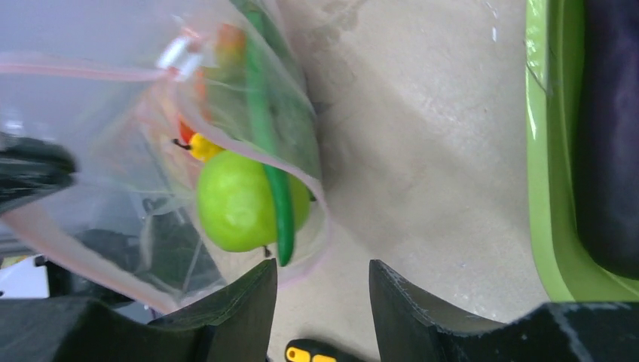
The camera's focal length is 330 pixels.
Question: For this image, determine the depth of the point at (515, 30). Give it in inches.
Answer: Approx. 8.8 inches

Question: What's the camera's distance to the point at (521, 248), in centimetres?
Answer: Approx. 22.0 centimetres

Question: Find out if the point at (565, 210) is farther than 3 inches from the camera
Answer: Yes

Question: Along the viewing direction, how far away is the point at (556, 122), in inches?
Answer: Approx. 6.1 inches

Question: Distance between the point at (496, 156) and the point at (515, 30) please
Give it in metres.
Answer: Approx. 0.087 metres

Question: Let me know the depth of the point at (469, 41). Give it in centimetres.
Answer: Approx. 24.1 centimetres

